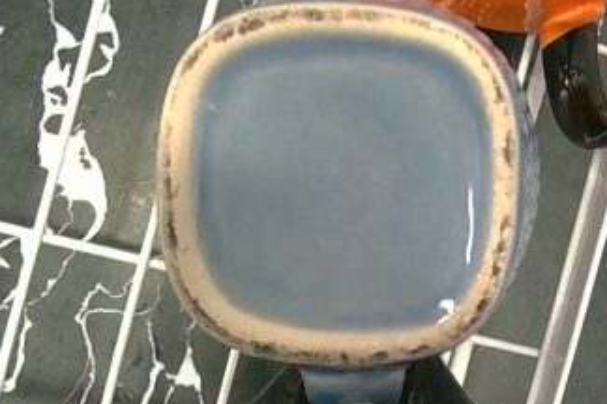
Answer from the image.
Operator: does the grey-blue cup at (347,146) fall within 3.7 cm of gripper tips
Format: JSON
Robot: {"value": false}
